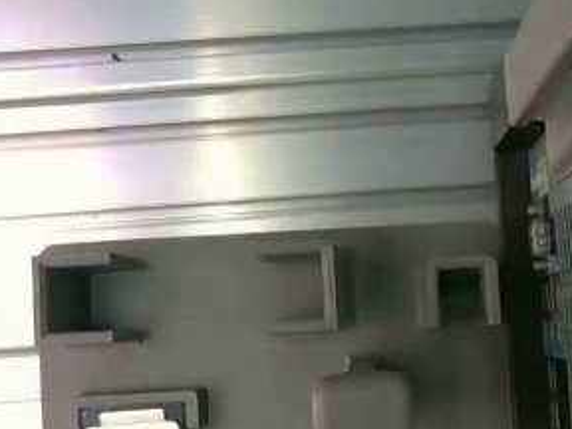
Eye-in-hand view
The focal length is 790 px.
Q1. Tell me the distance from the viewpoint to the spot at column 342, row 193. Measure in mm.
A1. approximately 380 millimeters

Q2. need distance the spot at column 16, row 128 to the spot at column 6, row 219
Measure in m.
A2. approximately 0.044 meters

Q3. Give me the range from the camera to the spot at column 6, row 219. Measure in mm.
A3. approximately 397 millimeters

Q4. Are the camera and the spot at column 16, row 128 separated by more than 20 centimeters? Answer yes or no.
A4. yes

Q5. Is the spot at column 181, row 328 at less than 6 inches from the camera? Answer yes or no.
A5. no

